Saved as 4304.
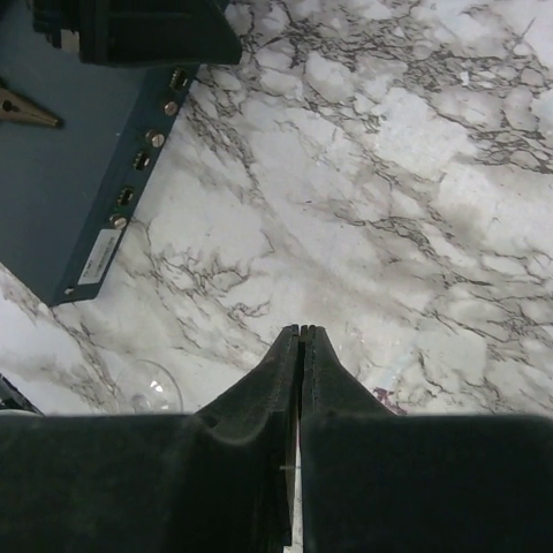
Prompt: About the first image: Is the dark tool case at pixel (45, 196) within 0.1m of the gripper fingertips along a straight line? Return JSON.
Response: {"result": false}

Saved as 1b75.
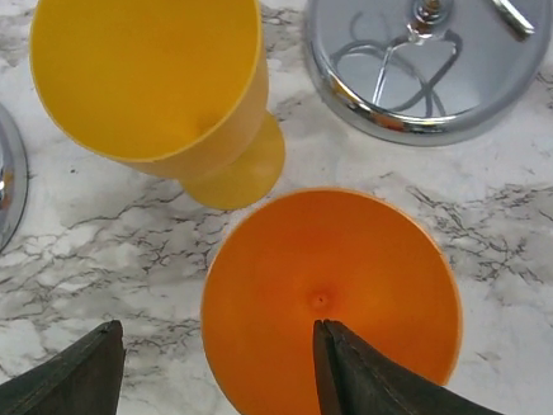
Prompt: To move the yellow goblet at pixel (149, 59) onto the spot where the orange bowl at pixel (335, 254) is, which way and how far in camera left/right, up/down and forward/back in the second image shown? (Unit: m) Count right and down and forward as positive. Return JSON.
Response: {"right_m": 0.075, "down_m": 0.083, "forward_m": -0.018}

